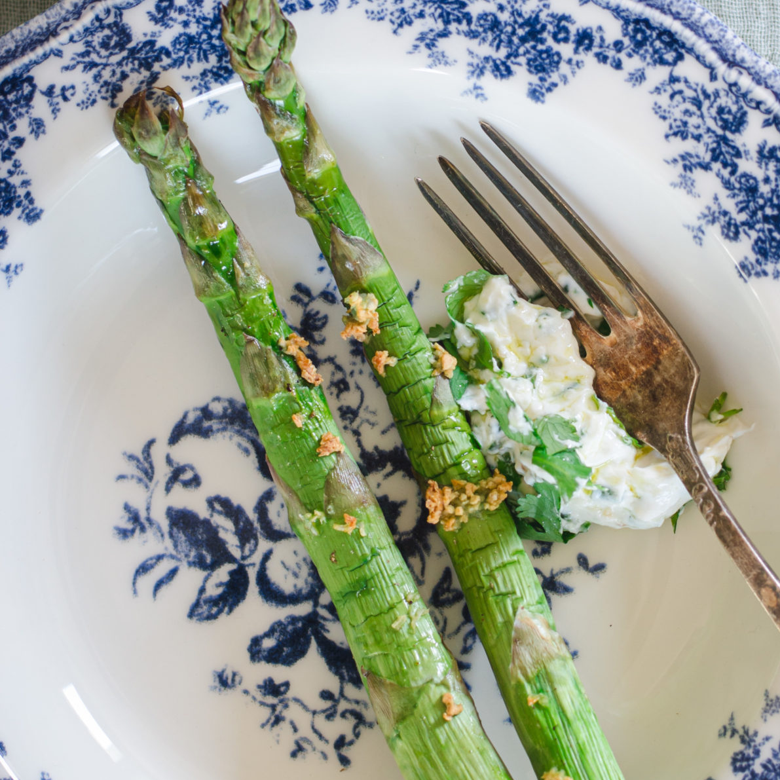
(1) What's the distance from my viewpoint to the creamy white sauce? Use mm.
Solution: 243 mm
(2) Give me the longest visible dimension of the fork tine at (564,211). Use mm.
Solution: 48 mm
